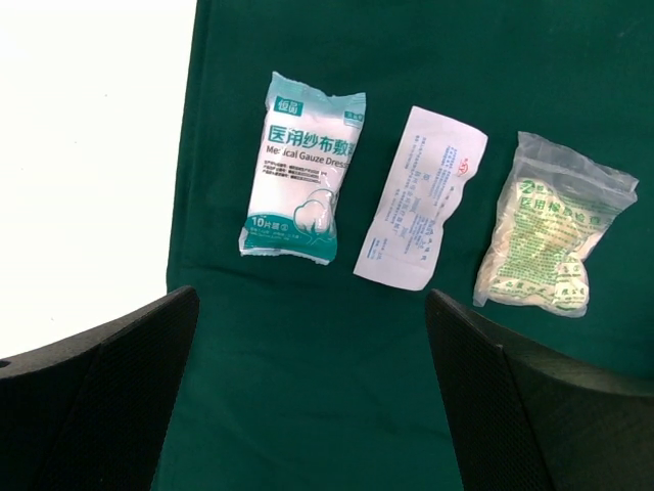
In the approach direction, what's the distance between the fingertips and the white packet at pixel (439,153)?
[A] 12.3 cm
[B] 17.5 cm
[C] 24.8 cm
A
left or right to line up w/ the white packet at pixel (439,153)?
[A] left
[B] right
B
